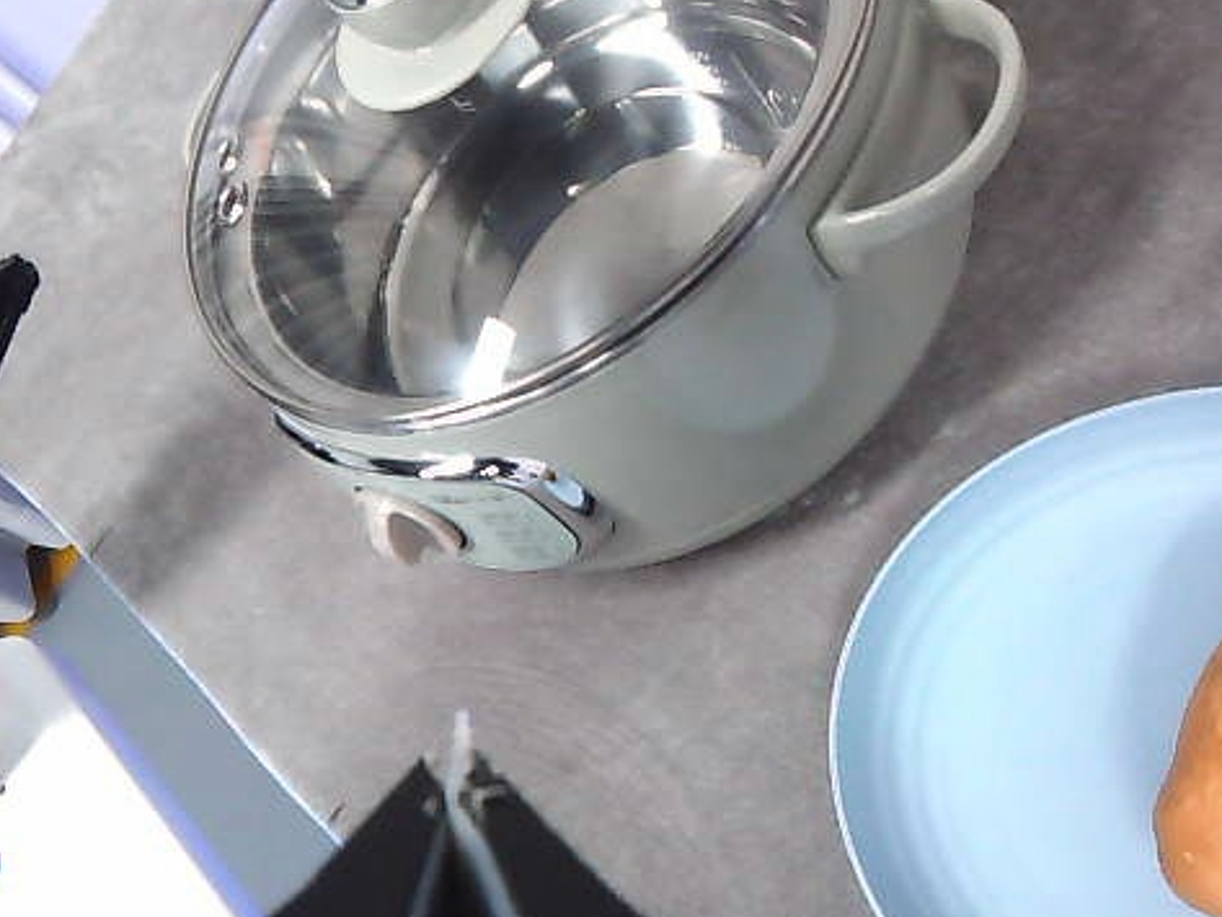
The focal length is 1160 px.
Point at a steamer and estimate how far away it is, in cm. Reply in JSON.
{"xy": [644, 432], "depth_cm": 33.4}
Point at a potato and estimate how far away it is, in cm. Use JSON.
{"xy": [1215, 783], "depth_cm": 26.7}
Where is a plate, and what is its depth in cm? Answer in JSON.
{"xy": [1014, 693], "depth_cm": 34.2}
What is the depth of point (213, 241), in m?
0.417
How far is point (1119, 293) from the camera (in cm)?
37.4
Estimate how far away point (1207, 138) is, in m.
0.376
